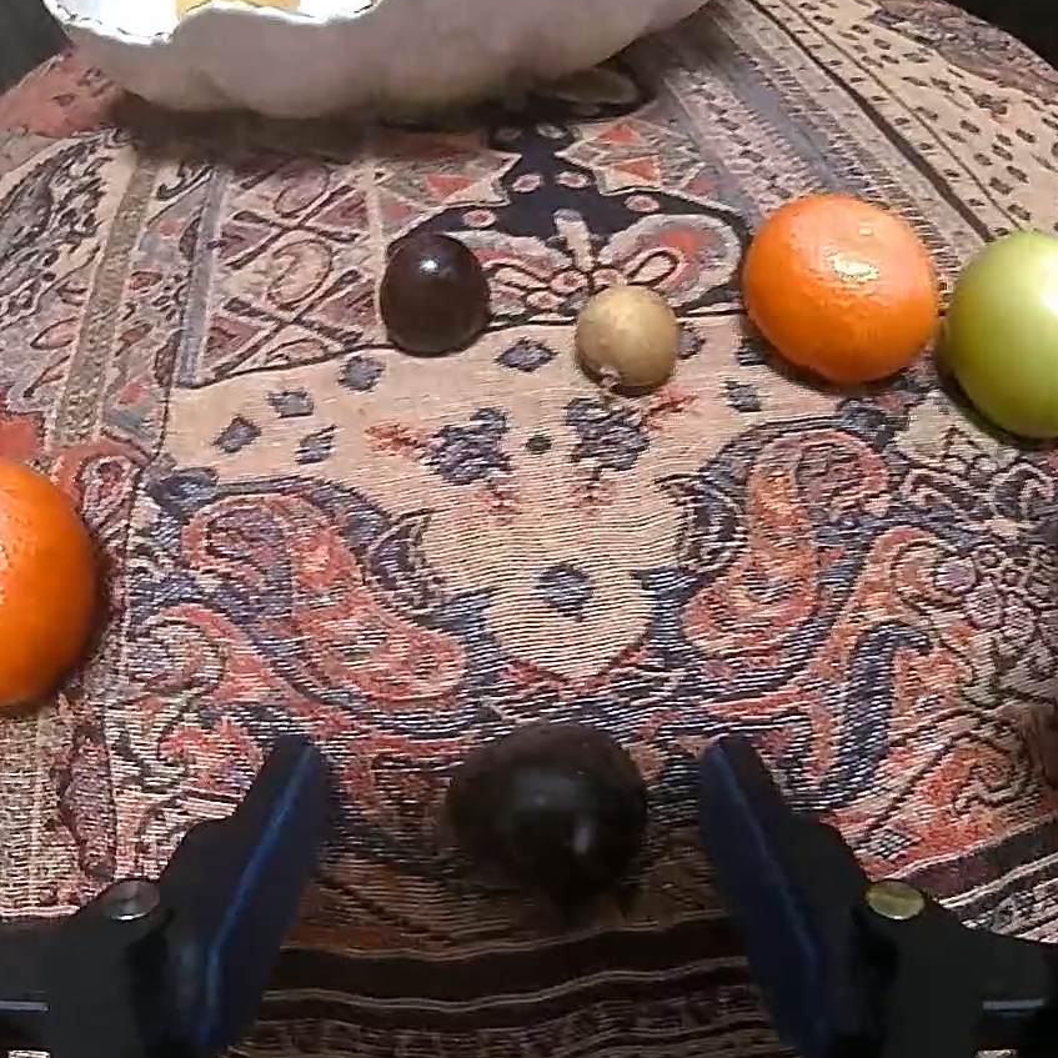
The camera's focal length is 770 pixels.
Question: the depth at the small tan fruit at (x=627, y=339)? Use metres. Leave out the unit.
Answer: 0.154

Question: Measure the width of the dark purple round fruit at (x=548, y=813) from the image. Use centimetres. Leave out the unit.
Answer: 3.0

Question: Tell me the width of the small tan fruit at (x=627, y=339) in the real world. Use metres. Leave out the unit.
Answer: 0.023

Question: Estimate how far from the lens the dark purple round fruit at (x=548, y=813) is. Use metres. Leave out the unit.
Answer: 0.104

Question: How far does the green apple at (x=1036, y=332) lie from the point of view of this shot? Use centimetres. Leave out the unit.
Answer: 13.4

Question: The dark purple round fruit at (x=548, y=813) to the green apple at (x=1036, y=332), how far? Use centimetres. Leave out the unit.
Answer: 14.1

